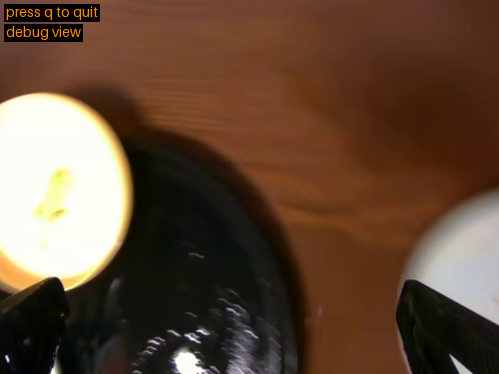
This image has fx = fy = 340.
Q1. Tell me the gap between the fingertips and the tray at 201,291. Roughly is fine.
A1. 198mm.

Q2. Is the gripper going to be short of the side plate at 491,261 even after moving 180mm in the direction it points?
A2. No.

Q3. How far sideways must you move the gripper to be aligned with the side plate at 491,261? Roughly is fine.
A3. I'd say 180mm to the right.

